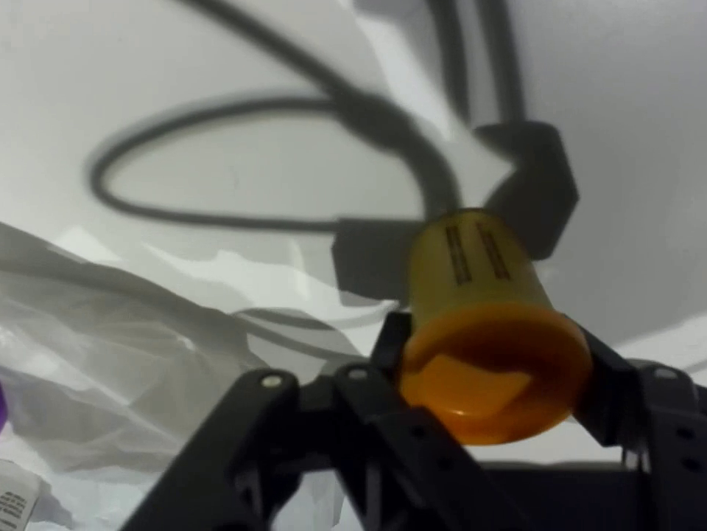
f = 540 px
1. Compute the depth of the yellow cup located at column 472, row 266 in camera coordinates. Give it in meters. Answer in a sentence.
The distance between the lens and the yellow cup located at column 472, row 266 is 0.148 m.
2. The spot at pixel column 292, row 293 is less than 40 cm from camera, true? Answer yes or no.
yes
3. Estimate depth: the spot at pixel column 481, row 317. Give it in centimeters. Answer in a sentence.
Measured from the camera, the spot at pixel column 481, row 317 is 12.9 cm away.
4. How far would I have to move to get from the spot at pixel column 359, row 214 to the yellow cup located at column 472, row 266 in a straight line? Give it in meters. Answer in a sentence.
The Euclidean distance from the spot at pixel column 359, row 214 to the yellow cup located at column 472, row 266 measures 0.047 m.
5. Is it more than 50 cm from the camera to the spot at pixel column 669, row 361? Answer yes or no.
no
